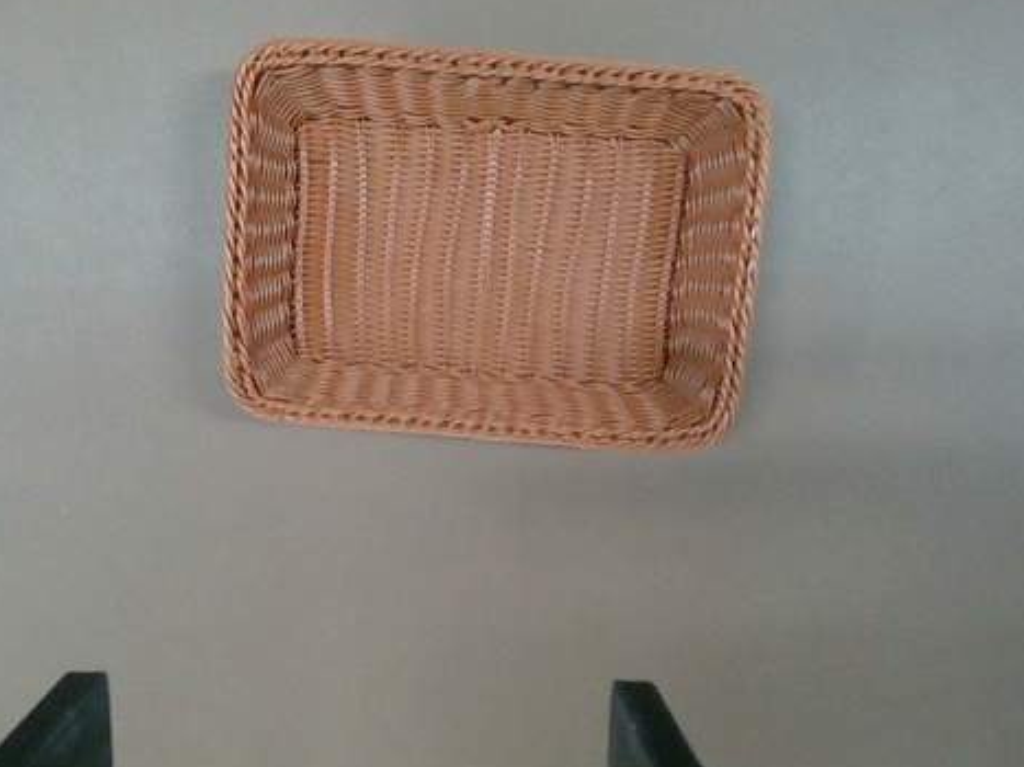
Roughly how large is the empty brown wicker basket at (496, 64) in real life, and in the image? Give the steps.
Physical span ≈ 34.4 cm
Edges: (226, 224), (757, 268)
Span in pixels = √((757 - 226)² + (268 - 224)²) = 533 px
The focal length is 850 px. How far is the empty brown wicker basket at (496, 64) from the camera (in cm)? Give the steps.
Depth = focal length · physical span / span in pixels = 850 · 34.4 / 533 = 54.9 cm
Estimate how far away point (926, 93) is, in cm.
58.9
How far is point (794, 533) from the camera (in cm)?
64.1
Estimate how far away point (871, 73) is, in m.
0.587
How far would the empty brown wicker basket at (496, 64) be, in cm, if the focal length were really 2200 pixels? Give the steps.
Depth = focal length · physical span / span in pixels = 2200 · 34.4 / 533 = 142.0 cm
